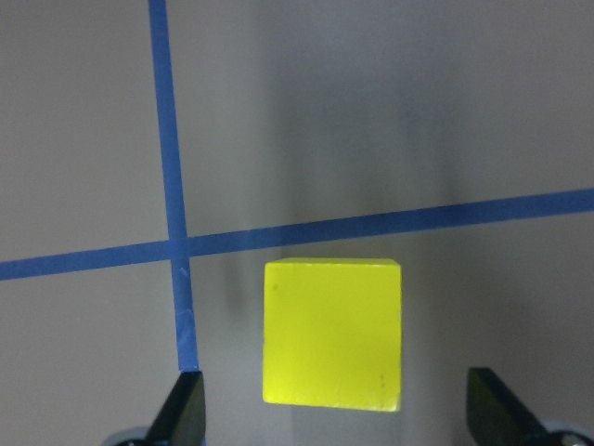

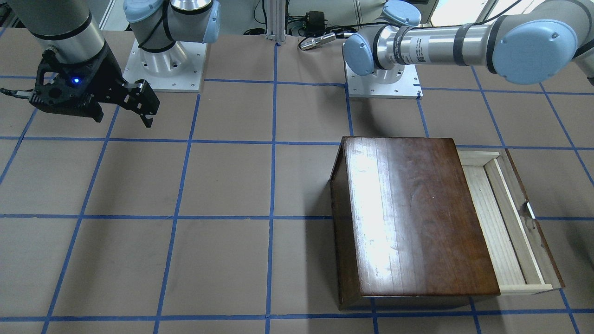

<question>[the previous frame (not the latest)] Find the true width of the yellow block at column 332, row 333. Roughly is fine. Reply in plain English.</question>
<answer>The width of the yellow block at column 332, row 333 is 53mm.</answer>
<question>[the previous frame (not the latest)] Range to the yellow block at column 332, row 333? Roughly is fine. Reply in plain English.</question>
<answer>The estimated depth of the yellow block at column 332, row 333 from the camera is 167mm.</answer>
